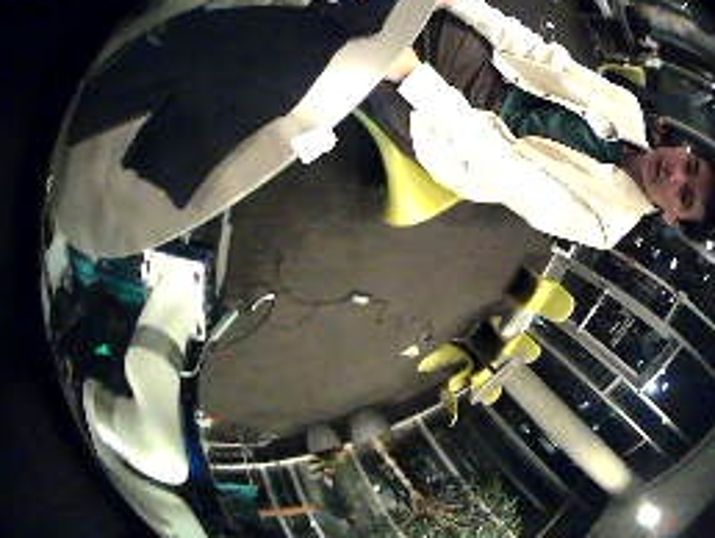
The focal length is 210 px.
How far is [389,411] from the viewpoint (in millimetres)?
2909

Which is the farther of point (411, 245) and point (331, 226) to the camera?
point (411, 245)

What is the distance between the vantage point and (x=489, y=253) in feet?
5.37

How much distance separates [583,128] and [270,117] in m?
0.60

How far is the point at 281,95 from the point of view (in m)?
0.19

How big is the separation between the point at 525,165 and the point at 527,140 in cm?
12.1

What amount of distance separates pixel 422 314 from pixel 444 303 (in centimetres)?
24.5

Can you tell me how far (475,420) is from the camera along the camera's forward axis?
11.279 feet

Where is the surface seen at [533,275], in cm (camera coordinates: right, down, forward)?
(199.0, 11.5, 183.6)

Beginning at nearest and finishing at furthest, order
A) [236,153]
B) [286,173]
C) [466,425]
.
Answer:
[236,153] < [286,173] < [466,425]

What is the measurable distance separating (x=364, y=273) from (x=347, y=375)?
116.5cm

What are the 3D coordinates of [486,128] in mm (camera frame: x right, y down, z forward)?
(236, -277, 299)

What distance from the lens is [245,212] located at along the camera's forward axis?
0.92m

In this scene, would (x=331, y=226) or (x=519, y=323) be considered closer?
(x=331, y=226)

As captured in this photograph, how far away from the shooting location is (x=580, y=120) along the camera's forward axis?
20.9 centimetres

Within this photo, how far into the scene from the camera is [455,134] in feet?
1.07

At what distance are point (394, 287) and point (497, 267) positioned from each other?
120.6 cm

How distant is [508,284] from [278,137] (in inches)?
105.58

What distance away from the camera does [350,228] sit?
113.0cm

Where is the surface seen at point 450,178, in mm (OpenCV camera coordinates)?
(242, -245, 491)

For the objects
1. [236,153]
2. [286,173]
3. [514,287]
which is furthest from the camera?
[514,287]

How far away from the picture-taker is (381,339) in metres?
1.76

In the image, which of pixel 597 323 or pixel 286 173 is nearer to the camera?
pixel 286 173
